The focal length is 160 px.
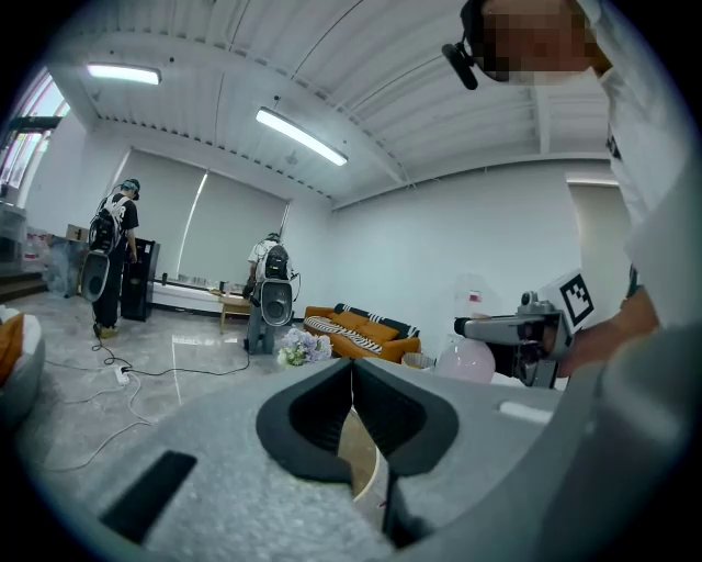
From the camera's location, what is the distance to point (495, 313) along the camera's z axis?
1.443 metres

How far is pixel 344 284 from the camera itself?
10.874 feet

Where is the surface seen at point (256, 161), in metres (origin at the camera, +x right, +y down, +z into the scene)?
(-1.896, -2.288, 2.600)

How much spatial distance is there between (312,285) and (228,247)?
1964mm

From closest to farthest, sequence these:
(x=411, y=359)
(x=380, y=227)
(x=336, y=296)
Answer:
(x=411, y=359), (x=380, y=227), (x=336, y=296)

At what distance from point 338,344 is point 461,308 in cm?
151.5

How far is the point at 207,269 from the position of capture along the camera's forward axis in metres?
2.603

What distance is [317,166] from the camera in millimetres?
2641

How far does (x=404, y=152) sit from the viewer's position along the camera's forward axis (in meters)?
1.991

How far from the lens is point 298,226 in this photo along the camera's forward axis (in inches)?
139.28

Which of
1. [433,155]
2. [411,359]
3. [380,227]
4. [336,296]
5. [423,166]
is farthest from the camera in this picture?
[336,296]

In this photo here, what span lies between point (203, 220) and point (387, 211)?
3459 mm

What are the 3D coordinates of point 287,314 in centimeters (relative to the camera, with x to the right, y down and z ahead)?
(-68.0, 38.8, 166.0)

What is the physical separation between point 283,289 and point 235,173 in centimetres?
275.3

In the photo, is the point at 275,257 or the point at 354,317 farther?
the point at 354,317

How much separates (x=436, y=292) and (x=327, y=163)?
2709mm

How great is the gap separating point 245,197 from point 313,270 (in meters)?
2.175

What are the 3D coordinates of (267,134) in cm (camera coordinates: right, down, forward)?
(-129.8, -218.7, 188.4)

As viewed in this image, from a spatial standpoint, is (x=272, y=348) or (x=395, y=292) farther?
(x=395, y=292)

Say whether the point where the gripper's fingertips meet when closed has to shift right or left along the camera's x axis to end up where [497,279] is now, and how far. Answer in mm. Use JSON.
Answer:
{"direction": "right", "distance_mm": 1588}

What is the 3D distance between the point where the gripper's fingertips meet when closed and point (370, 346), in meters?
1.923

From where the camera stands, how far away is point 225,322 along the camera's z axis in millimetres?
2496

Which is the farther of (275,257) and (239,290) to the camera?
(239,290)

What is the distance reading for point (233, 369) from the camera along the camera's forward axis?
135.3 cm

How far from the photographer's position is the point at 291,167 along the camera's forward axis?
2750mm

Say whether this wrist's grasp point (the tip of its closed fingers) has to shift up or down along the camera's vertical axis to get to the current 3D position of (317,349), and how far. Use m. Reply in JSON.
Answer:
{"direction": "down", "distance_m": 0.203}

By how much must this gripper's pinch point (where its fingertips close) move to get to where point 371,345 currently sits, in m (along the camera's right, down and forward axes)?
(0.219, 0.757, 1.785)
